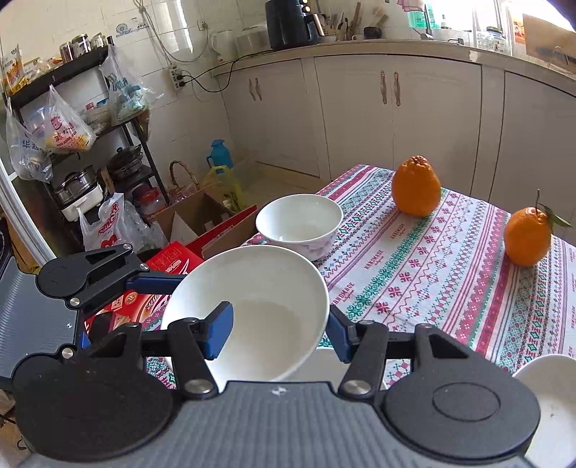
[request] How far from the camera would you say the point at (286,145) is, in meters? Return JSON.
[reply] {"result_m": 1.525}
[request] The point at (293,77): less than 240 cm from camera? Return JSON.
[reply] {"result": true}
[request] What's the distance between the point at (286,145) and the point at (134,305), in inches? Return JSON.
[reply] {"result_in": 50.4}
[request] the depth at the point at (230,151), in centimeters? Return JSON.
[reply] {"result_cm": 184.8}
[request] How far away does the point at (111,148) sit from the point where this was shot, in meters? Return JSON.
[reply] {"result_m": 1.305}
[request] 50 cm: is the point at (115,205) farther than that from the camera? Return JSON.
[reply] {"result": true}
